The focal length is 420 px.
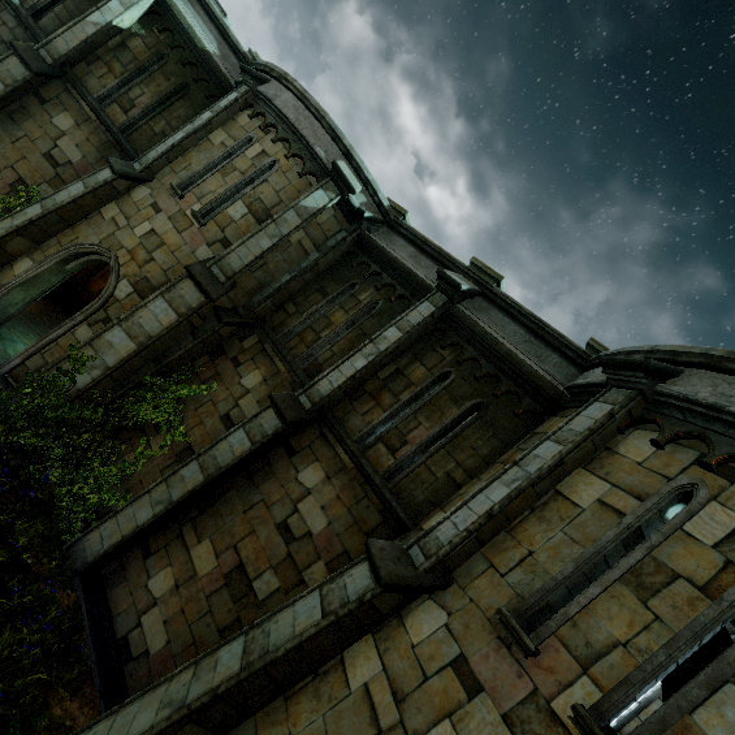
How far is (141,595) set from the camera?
25.1 feet

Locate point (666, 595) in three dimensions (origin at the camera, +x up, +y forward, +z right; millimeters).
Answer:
(-2185, 3978, 2855)

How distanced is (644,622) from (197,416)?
8961 mm

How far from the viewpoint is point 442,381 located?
898 centimetres

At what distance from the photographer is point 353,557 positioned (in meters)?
7.28

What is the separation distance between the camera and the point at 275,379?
32.5 feet

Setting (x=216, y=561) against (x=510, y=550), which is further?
(x=216, y=561)

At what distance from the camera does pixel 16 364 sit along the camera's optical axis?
31.6 feet

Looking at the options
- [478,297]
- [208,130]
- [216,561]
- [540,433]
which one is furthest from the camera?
[208,130]

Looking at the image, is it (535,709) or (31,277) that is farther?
(31,277)

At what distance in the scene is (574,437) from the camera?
18.7 feet

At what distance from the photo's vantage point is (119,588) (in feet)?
25.6

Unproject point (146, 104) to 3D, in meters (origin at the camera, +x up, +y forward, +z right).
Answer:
(7.86, 12.67, -6.66)

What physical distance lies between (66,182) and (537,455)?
1455cm

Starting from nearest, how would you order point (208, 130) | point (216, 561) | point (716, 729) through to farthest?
point (716, 729) < point (216, 561) < point (208, 130)

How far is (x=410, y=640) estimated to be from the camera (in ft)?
15.9

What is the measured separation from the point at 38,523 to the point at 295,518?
494cm

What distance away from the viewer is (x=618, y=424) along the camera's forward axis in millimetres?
5684

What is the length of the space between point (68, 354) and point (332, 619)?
8.38 metres

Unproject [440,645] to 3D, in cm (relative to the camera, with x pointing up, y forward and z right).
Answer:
(-317, 461, 82)

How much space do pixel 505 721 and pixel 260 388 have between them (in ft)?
25.2

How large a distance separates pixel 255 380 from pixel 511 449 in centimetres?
598

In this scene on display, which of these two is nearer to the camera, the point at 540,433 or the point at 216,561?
the point at 540,433
